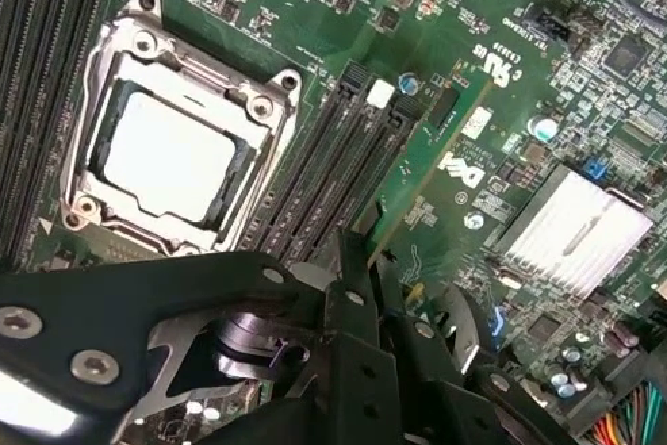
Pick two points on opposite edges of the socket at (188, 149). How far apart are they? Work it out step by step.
Actual size ≈ 7.6 cm
Edge pixels: (84, 96), (266, 189)
Size in the image = √((266 − 84)² + (189 − 96)²) = 204 px
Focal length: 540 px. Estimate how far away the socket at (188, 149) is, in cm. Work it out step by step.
Depth = focal length × actual size / size in the image = 540 × 7.6 / 204 = 20.1 cm
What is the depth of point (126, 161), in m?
0.21
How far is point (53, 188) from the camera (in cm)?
22.3
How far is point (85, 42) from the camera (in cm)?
19.2
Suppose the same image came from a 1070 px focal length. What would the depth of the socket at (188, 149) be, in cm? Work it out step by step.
Depth = focal length × actual size / size in the image = 1070 × 7.6 / 204 = 39.9 cm
